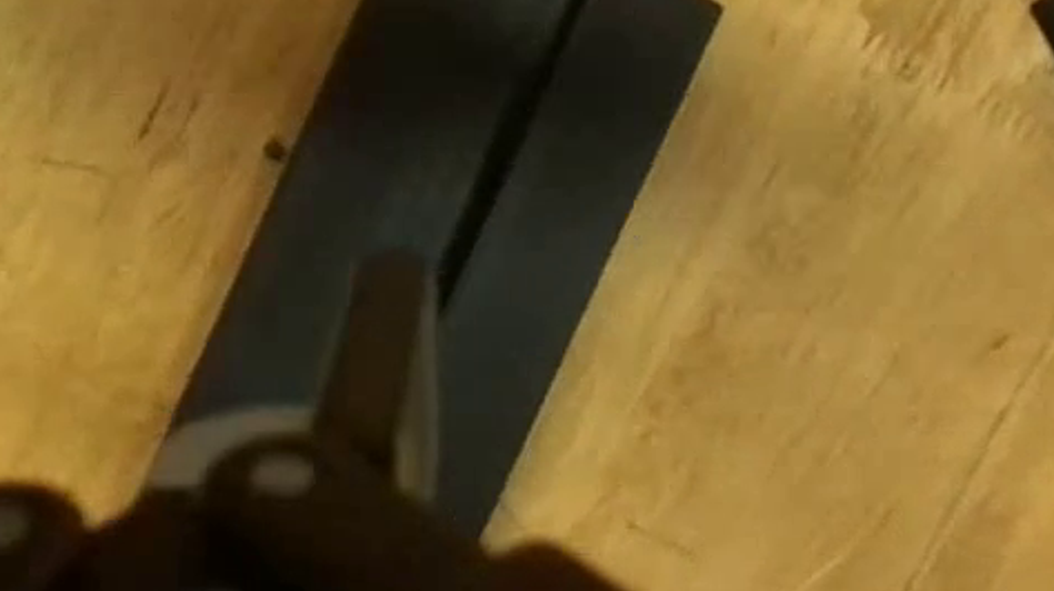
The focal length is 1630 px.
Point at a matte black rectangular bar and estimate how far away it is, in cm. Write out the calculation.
Position in the image: (637, 38)
Endpoints: (484, 218), (601, 272)
Span in pixels = sqrt((601 - 484)**2 + (272 - 218)**2) = 129 px
Real span ~ 2.5 cm
Distance from the camera = focal length * real span / span in pixels = 1630 * 2.5 / 129 = 31.6 cm
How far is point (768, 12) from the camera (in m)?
0.332
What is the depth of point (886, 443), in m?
0.348
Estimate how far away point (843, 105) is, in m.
0.337
